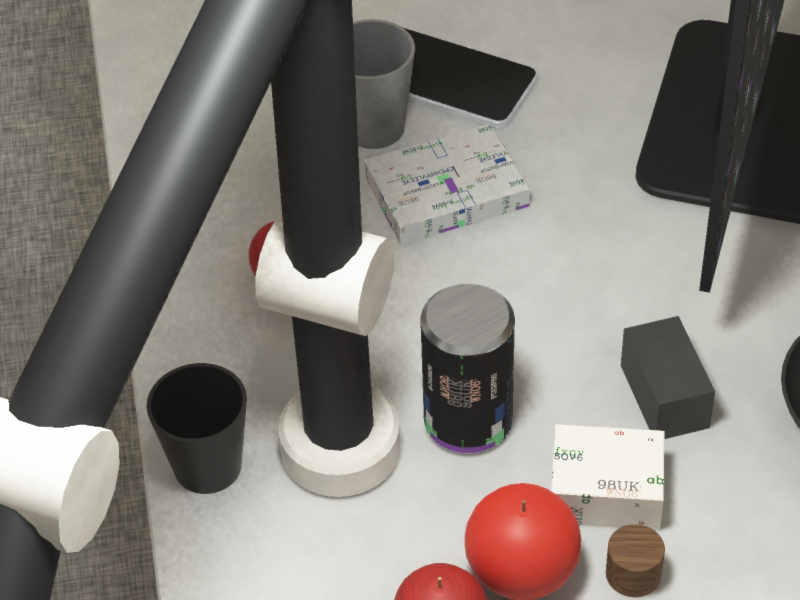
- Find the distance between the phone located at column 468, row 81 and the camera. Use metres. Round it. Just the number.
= 1.7
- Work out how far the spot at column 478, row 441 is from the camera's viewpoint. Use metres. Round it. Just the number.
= 1.4
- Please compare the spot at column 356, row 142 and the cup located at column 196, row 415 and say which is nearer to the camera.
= spot at column 356, row 142
